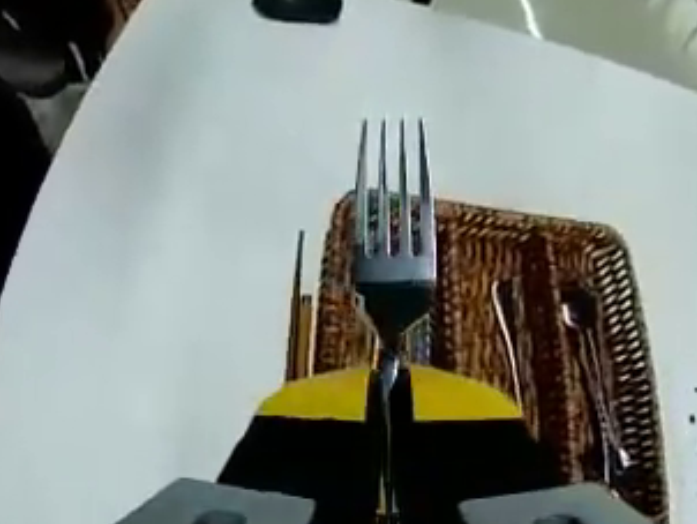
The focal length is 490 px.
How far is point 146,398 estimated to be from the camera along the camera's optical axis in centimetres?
30.4

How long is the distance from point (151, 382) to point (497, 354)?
0.831 feet

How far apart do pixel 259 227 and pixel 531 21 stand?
2.242 m

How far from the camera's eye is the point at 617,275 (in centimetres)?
38.1

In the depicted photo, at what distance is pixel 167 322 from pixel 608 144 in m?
0.508

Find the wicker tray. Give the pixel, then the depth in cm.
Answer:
(628, 375), 35.1 cm

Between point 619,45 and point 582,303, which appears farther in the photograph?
point 619,45

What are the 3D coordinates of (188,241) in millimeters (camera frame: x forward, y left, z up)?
(358, 122, 12)

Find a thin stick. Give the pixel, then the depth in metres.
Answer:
(296, 298), 0.360 metres

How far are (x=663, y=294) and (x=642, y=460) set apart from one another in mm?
206

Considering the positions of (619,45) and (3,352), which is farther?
(619,45)

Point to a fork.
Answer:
(395, 268)

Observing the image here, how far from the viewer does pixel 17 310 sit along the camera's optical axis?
0.980 ft

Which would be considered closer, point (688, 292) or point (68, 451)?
point (68, 451)

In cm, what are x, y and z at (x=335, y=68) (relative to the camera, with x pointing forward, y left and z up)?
(47.0, 1.4, 19.7)

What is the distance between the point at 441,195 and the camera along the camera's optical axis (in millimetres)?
432

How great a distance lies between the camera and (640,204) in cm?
48.7

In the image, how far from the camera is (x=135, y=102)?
0.396 meters

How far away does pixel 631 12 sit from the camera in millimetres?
2416

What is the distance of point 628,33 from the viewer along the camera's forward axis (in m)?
2.285
